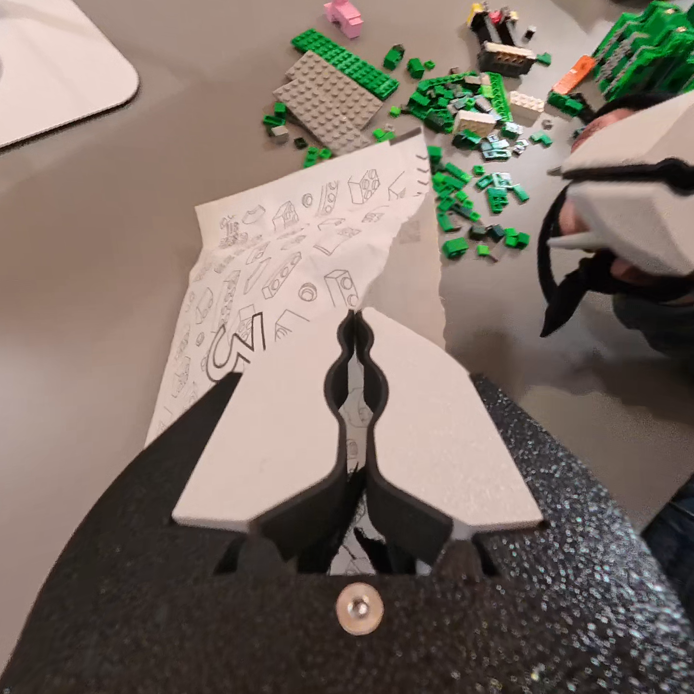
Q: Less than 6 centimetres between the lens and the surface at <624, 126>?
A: No
